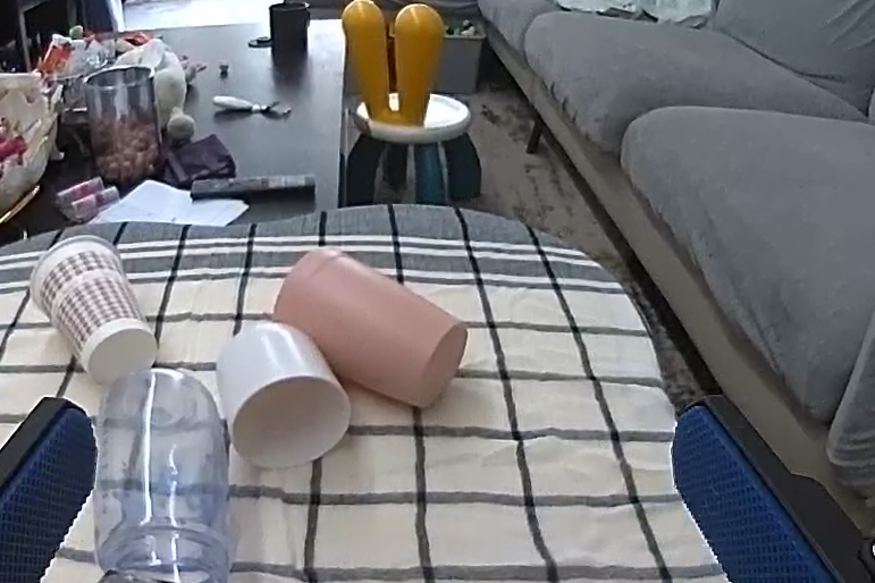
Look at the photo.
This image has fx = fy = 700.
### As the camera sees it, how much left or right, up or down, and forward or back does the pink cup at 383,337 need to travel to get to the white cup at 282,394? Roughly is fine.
5 centimeters left / 2 centimeters down / 5 centimeters back

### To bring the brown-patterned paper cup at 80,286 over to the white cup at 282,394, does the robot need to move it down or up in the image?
Down

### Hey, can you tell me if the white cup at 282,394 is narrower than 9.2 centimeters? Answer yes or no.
Yes

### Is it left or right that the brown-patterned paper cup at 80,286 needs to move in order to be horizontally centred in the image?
Right

